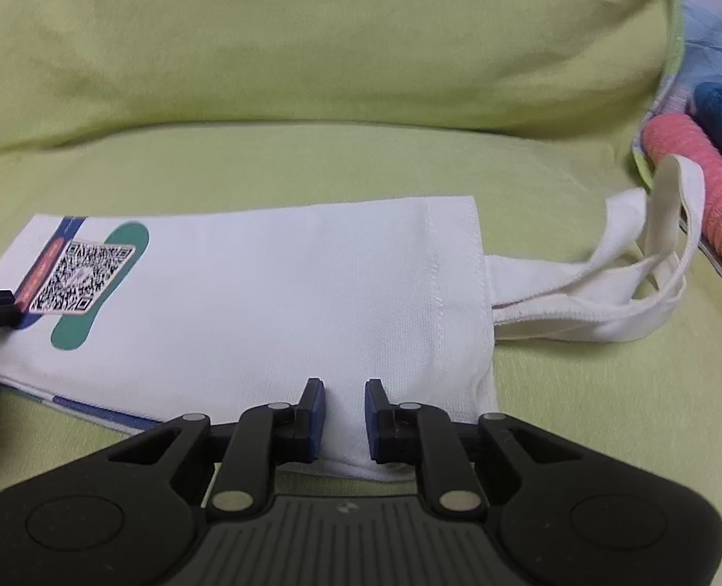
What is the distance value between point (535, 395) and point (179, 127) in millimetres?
570

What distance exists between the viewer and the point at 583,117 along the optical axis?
0.460m

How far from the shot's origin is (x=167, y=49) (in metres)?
0.413

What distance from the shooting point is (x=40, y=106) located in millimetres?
453

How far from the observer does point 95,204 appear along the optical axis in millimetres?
332

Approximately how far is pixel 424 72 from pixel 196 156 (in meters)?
0.293

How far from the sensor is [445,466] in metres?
0.068

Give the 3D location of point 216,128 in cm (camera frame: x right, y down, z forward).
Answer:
(-20.1, -23.2, 49.0)

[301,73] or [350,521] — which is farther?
[301,73]

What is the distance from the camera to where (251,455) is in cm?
7.1

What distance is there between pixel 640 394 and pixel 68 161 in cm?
71.9

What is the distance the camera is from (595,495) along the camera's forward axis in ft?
0.171

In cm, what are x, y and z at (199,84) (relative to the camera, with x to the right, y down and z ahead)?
(-21.7, -28.8, 45.1)

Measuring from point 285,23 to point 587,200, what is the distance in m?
0.407

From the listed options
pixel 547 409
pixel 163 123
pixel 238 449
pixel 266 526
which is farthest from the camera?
pixel 163 123

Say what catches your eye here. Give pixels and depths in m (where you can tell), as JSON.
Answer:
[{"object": "white shopping bag", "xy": [262, 316]}, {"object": "green sofa seat", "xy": [356, 170], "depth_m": 0.373}, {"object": "pink roll", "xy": [711, 181]}]

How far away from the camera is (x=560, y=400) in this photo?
6.73 inches

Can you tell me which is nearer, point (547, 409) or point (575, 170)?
point (547, 409)
